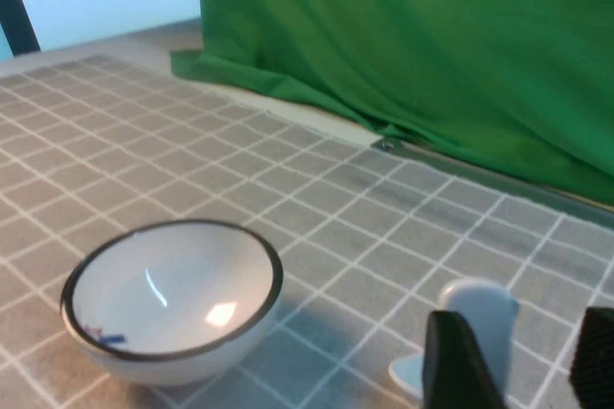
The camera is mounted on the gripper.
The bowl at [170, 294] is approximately 4.3 inches in width.
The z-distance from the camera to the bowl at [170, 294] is 11.8 inches.
